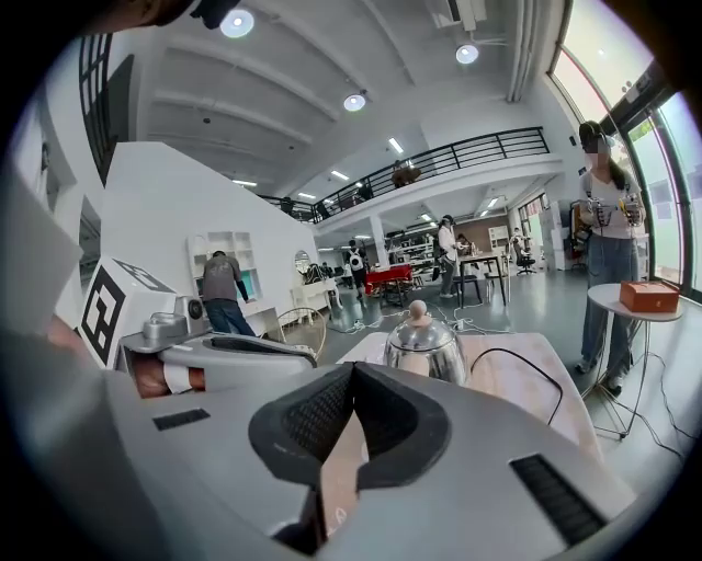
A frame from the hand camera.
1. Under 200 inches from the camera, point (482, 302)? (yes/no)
yes
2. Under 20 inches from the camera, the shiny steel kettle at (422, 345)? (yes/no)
yes
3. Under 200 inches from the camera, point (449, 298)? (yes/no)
yes
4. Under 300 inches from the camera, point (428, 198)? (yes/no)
yes
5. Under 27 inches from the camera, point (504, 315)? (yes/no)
no
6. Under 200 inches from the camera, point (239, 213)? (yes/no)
yes
